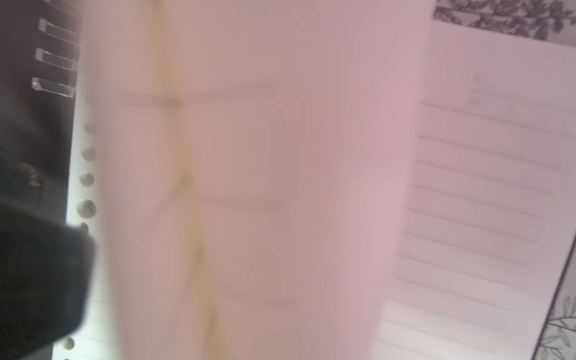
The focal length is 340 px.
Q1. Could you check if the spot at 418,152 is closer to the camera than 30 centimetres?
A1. yes

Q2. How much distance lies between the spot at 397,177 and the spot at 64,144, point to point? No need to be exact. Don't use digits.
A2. thirteen centimetres

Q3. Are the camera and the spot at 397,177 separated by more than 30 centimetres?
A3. no

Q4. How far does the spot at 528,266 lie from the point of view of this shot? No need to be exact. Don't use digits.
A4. thirteen centimetres

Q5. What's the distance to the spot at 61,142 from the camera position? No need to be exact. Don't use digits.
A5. thirteen centimetres

